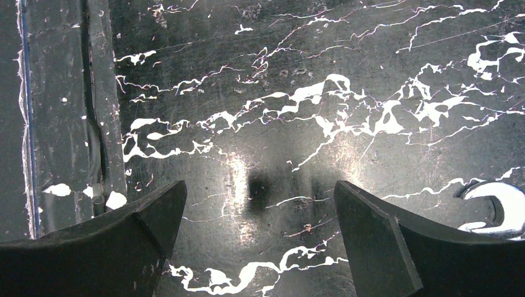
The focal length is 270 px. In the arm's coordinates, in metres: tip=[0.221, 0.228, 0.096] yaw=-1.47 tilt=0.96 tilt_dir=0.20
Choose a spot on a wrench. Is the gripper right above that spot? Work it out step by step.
Wrench: at (507, 197)
Spot straight below the gripper: (273, 181)
Gap right in the image ≈ 0.177 m
Gap up in the image ≈ -0.014 m
Image right, in the arm's axes = (cos(yaw), sin(yaw)) = (cos(-1.47), sin(-1.47)) = (0.101, -0.995)
Image up, in the arm's axes = (-sin(yaw), cos(yaw)) = (0.995, 0.101)
Move = gap right × image right + gap up × image up = 0.177 × (0.101, -0.995) + (-0.014) × (0.995, 0.101) = (0.004, -0.178) m
New position = tip + move = (0.221, 0.228) + (0.004, -0.178) = (0.225, 0.050) m
Length of the move = √(0.004² + (-0.178)²) = 0.178 m
Lined up (within 0.02 m)? 0.178 ≥ 0.02, so no
